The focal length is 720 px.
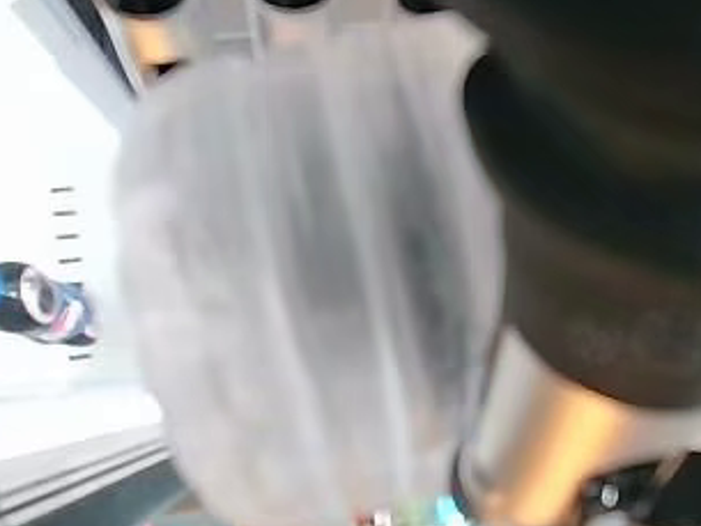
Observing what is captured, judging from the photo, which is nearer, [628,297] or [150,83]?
[628,297]

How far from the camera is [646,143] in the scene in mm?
70

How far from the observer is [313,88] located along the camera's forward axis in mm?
134

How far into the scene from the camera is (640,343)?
8.4cm

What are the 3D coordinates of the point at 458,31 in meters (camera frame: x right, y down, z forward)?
(0.019, -0.039, 0.130)

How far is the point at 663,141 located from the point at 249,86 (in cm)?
8.4

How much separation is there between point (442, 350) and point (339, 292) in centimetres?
2.1

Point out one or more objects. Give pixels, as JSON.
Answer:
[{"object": "bottle", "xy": [304, 308]}]

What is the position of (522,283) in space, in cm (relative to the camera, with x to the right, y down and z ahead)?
(2.1, 0.3, 8.7)

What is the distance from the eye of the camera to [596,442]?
10.0cm

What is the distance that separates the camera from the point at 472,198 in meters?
0.121

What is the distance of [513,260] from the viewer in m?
0.088

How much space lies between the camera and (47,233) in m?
0.652

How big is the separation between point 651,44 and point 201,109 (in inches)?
3.48

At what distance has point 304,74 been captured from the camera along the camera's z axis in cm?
13.6

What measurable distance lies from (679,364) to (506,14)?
0.046 m
